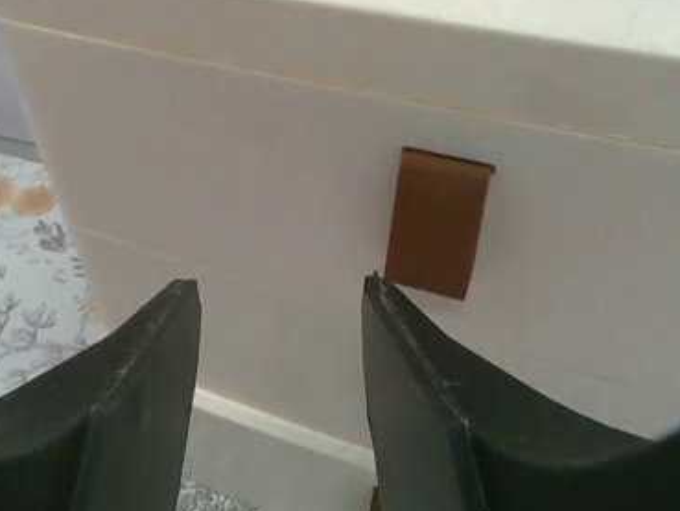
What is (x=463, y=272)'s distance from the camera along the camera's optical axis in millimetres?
168

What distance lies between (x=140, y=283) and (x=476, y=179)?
0.130m

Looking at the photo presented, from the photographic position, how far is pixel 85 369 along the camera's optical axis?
9.4cm

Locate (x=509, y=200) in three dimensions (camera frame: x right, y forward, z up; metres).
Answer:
(0.036, 0.159, 0.012)

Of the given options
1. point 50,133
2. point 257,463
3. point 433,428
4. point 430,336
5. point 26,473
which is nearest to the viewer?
point 26,473

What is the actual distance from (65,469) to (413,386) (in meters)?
0.045

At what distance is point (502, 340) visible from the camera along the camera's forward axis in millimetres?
191

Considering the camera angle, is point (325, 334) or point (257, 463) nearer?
point (325, 334)

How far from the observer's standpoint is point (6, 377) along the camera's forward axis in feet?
1.221

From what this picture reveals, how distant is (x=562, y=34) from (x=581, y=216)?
0.040m

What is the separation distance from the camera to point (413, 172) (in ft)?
0.522

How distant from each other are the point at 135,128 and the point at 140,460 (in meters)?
0.116

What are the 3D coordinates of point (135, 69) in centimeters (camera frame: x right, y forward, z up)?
(-5.0, 17.0, 4.5)

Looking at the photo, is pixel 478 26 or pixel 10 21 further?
pixel 10 21

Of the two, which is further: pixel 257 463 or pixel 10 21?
pixel 257 463

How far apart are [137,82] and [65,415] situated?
113 millimetres

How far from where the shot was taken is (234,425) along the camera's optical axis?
10.63 inches

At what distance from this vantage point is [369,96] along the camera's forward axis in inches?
6.00

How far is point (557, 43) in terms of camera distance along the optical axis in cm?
13.2

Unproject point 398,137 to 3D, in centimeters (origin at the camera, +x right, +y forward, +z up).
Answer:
(1.3, 15.7, 2.6)

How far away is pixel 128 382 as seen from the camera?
0.090m

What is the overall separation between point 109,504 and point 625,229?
11.7 cm

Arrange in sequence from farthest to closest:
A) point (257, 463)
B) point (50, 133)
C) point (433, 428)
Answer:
point (257, 463), point (50, 133), point (433, 428)
